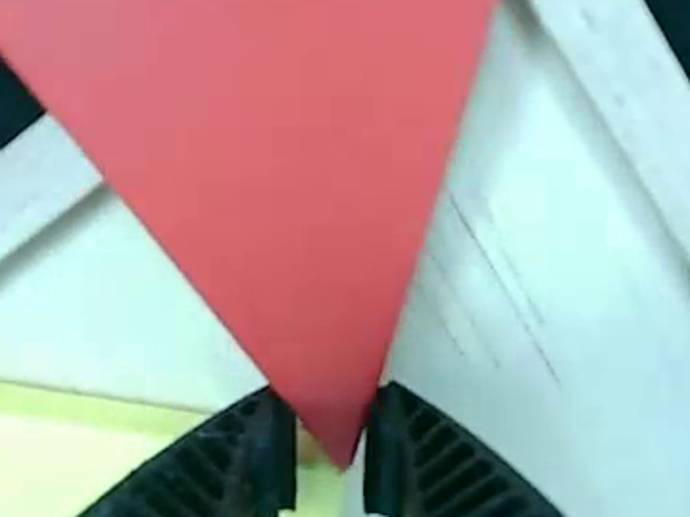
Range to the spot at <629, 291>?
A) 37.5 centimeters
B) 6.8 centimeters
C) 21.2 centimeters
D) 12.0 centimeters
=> D
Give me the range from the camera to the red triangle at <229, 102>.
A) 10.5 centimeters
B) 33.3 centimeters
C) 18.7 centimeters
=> A
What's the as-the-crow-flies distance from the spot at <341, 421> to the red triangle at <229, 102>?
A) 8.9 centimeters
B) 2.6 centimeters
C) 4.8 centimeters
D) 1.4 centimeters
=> C
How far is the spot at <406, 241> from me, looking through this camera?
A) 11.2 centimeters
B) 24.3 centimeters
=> A
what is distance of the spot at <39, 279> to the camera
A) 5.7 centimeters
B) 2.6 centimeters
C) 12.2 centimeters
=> C
